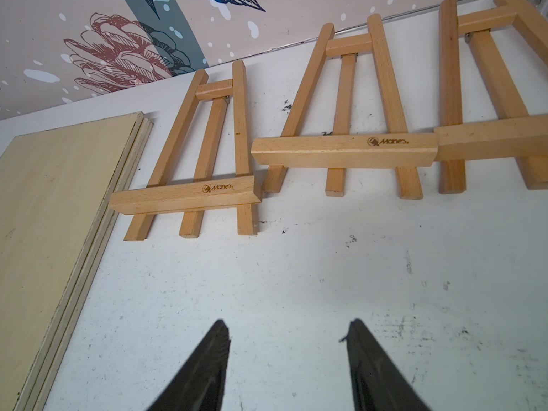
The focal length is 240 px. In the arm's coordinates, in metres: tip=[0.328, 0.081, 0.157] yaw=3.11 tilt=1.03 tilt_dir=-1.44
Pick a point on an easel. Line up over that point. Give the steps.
Easel: pixel (207, 193)
Where the gripper would land: (328, 343)
Error right in the picture ~ -0.116 m
Error up in the picture ~ 0.130 m
Picture right, in the arm's axes = (cos(yaw), sin(yaw)) = (cos(3.11), sin(3.11)) = (-1.000, 0.032)
Picture up, in the arm's axes = (-sin(yaw), cos(yaw)) = (-0.032, -1.000)
Move = error right * picture right + error up * picture up = -0.116 * (-1.000, 0.032) + 0.130 * (-0.032, -1.000) = (0.112, -0.134) m
Target = tip + move = (0.328, 0.081) + (0.112, -0.134) = (0.440, -0.053) m
Length of the move = sqrt(0.112**2 + (-0.134)**2) = 0.175 m
Lined up before the move (within 0.02 m)? 0.175 >= 0.02, so no
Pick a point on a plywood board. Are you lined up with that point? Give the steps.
Plywood board: pixel (22, 232)
Where the gripper would land: (328, 343)
Error right in the picture ~ -0.418 m
Error up in the picture ~ 0.123 m
Picture right, in the arm's axes = (cos(yaw), sin(yaw)) = (cos(3.11), sin(3.11)) = (-1.000, 0.032)
Picture up, in the arm's axes = (-sin(yaw), cos(yaw)) = (-0.032, -1.000)
Move = error right * picture right + error up * picture up = -0.418 * (-1.000, 0.032) + 0.123 * (-0.032, -1.000) = (0.414, -0.136) m
Target = tip + move = (0.328, 0.081) + (0.414, -0.136) = (0.742, -0.055) m
Length of the move = sqrt(0.414**2 + (-0.136)**2) = 0.436 m
Lined up (within 0.02 m)? 0.436 >= 0.02, so no
